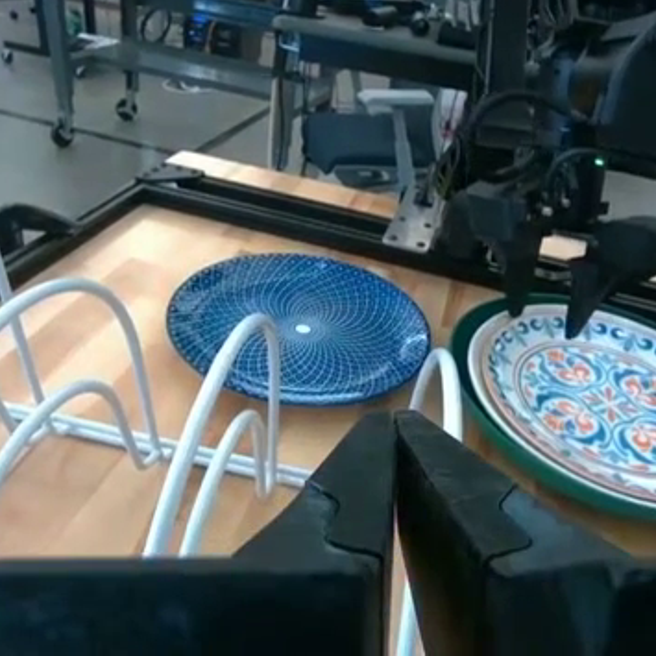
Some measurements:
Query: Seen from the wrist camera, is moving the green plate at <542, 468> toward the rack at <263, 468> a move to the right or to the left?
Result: left
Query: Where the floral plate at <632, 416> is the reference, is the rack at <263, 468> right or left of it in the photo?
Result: left
